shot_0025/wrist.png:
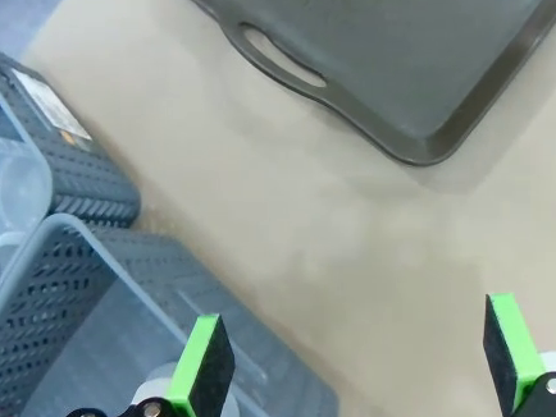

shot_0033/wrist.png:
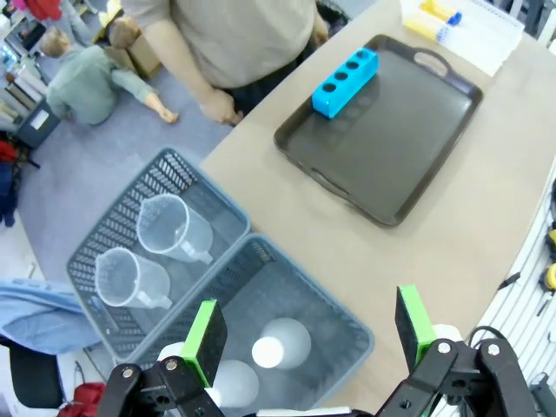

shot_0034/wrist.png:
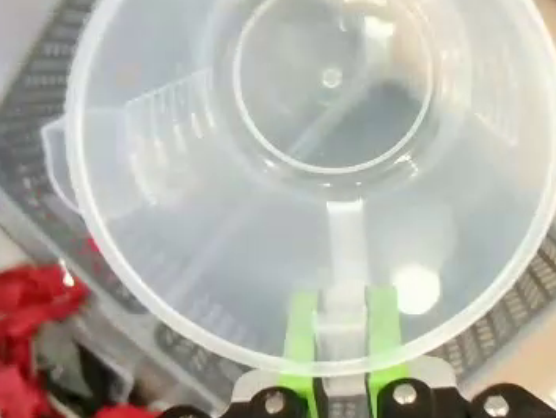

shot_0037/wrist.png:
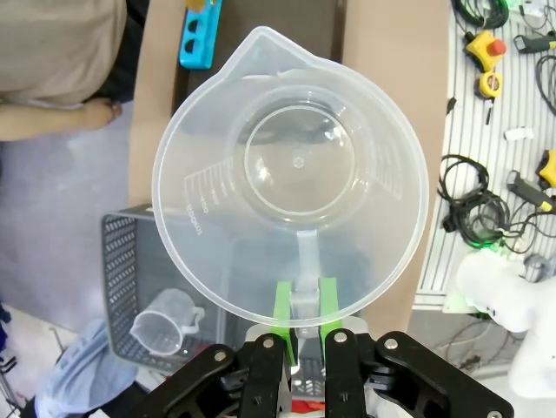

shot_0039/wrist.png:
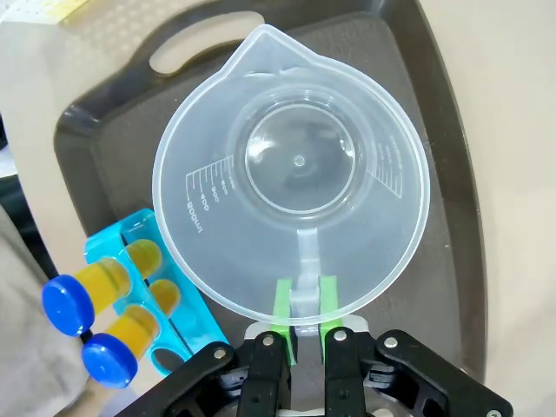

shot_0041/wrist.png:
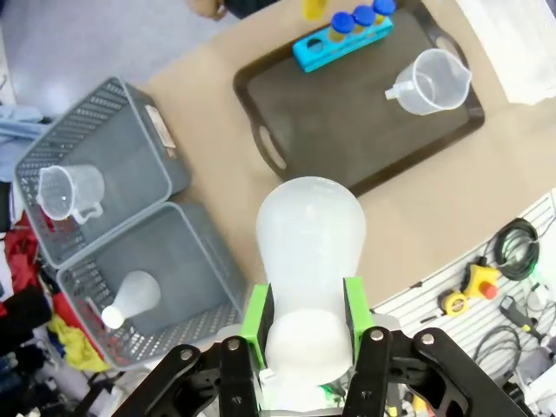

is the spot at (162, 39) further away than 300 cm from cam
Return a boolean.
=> false
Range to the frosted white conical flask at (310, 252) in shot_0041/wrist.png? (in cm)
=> 16 cm
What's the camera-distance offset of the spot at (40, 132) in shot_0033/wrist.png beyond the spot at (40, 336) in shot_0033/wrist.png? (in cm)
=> 106 cm
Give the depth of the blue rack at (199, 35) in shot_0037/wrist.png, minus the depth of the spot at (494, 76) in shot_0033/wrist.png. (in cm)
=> -13 cm
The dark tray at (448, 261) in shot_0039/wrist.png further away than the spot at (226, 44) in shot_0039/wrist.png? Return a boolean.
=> true
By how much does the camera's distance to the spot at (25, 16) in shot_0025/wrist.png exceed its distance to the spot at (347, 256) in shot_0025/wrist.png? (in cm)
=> 124 cm
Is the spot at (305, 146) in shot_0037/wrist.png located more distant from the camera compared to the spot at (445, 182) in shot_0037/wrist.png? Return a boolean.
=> false
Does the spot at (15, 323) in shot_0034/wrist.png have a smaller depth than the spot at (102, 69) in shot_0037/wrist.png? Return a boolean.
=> false
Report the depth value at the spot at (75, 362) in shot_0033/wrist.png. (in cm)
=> 150 cm
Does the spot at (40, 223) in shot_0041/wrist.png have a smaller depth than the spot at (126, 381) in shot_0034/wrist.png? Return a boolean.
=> true
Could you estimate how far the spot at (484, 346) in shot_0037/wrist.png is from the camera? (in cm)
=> 159 cm
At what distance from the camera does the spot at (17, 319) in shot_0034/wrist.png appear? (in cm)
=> 153 cm
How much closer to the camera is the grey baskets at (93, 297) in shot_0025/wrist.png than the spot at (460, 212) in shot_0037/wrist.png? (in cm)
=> 31 cm
